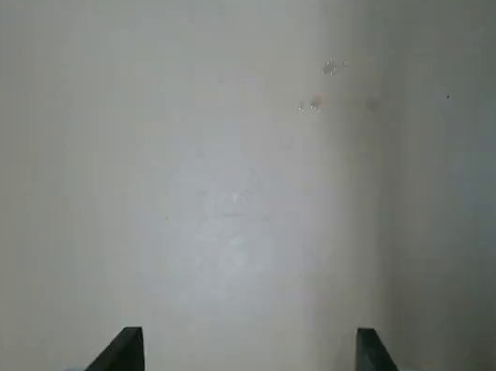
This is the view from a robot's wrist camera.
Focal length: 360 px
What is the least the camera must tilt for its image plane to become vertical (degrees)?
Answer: 79
